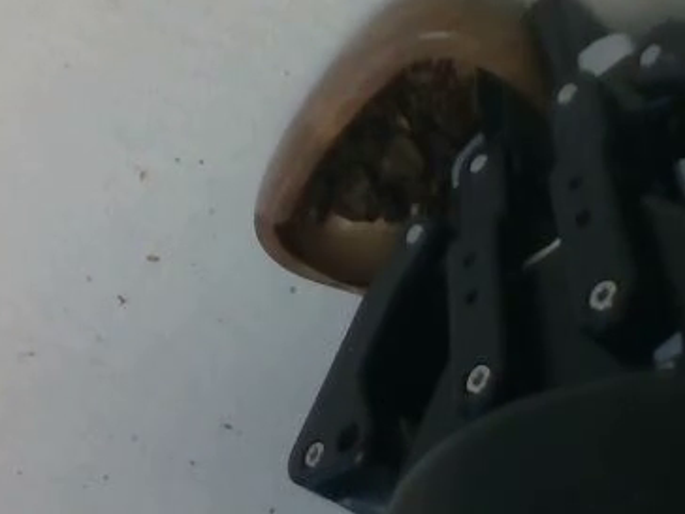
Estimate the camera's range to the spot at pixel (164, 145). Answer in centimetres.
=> roughly 29.8 centimetres
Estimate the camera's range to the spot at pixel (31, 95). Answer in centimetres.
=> roughly 29.4 centimetres
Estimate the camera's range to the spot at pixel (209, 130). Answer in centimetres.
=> roughly 29.1 centimetres
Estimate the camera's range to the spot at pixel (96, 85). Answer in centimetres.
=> roughly 28.7 centimetres
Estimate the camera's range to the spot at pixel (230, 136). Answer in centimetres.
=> roughly 29.2 centimetres
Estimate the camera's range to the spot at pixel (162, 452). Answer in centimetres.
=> roughly 40.2 centimetres
